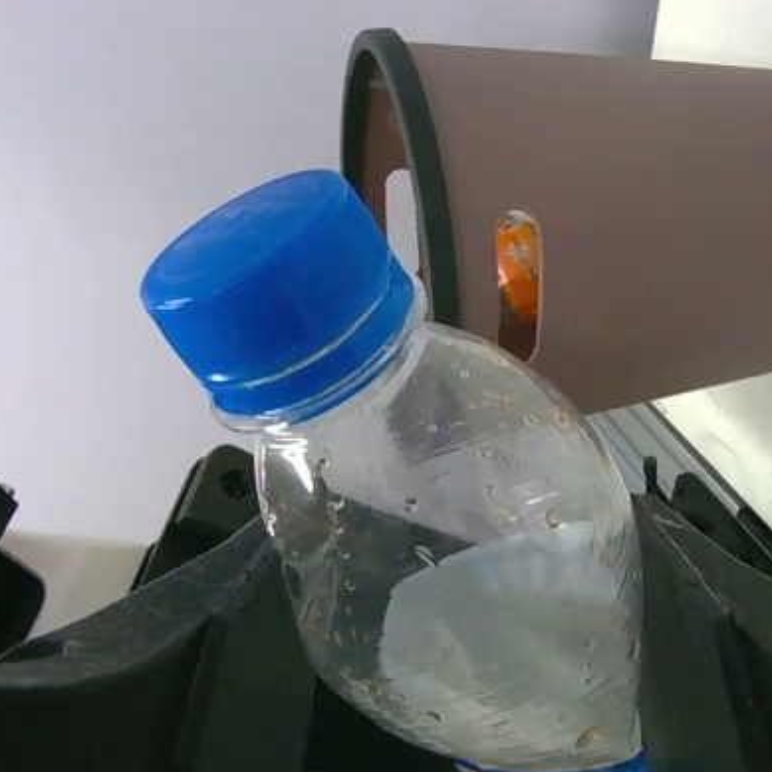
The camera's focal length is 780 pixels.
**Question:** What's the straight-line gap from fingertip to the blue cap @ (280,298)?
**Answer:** 6.6 cm

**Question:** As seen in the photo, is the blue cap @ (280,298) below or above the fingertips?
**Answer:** above

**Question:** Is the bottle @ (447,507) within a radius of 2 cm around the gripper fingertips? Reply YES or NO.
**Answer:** NO

